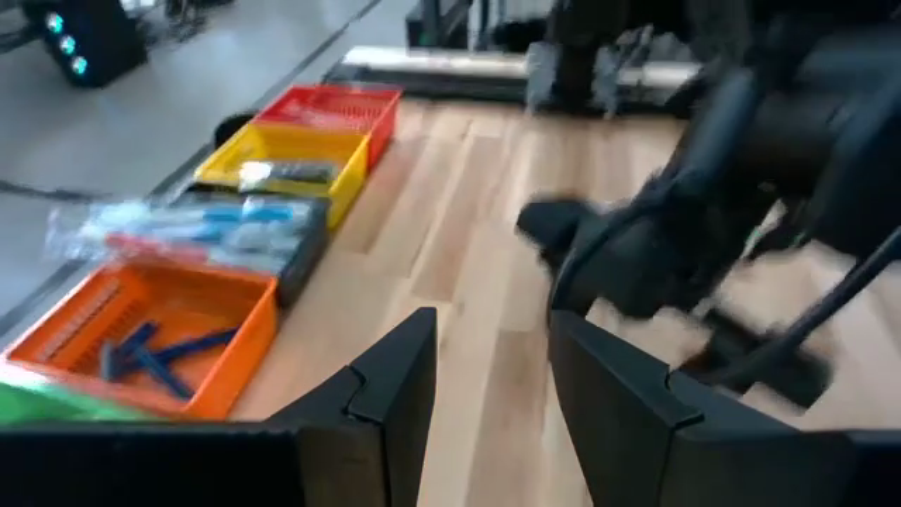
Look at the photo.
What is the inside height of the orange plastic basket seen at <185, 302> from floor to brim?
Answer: ~6 centimeters
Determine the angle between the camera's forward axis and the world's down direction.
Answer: ~46°
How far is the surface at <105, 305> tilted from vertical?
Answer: ~13°
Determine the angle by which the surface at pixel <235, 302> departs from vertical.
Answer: ~8°
